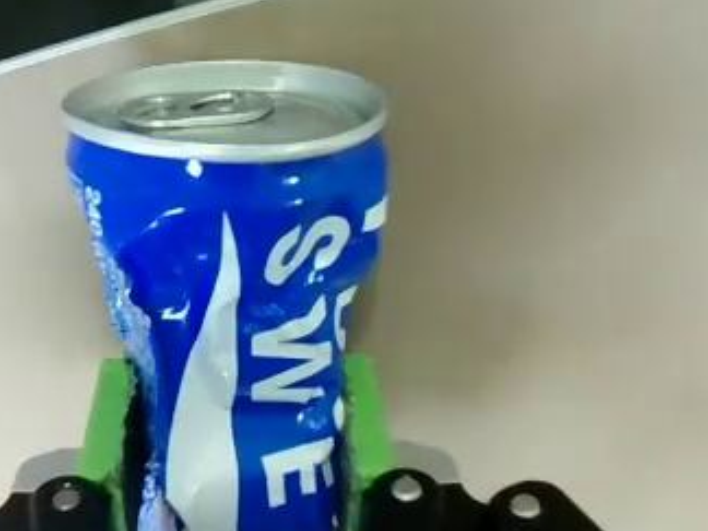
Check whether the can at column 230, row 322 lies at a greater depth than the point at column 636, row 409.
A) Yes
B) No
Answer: B
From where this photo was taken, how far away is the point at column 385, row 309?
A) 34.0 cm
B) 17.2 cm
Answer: B
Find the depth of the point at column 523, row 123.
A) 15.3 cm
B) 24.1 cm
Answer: A
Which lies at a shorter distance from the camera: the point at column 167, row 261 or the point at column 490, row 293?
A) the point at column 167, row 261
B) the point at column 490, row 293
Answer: A
